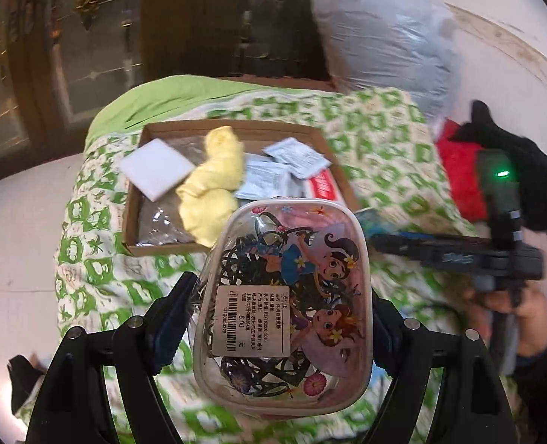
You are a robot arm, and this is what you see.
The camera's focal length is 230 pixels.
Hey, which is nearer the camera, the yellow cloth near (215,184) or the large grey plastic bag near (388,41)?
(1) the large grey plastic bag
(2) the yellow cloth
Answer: (2) the yellow cloth
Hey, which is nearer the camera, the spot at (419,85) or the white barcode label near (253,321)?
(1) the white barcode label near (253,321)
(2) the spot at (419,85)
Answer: (1) the white barcode label near (253,321)
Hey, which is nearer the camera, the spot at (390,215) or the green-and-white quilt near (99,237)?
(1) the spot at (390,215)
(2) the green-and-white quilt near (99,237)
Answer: (2) the green-and-white quilt near (99,237)
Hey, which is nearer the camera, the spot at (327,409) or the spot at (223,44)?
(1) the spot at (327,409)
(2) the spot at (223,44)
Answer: (1) the spot at (327,409)
